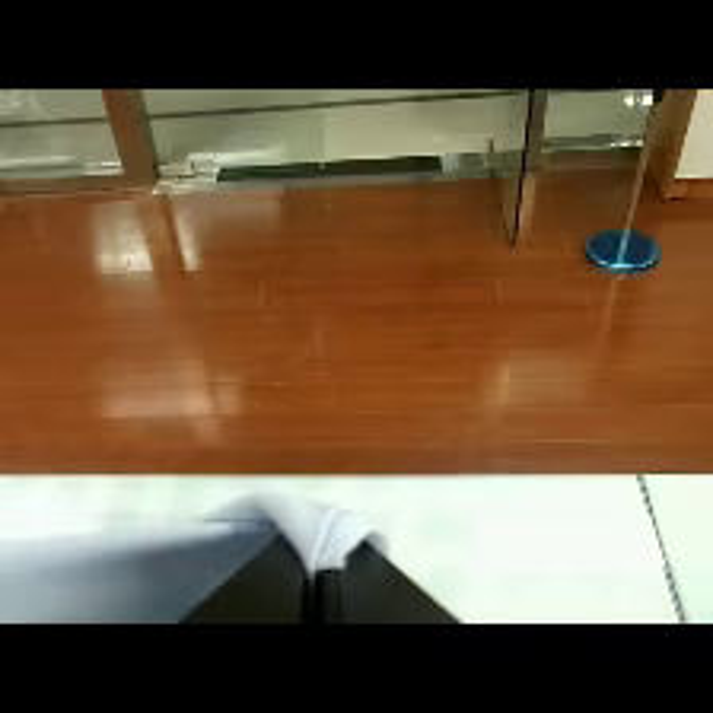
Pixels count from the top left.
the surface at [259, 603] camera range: 14 cm
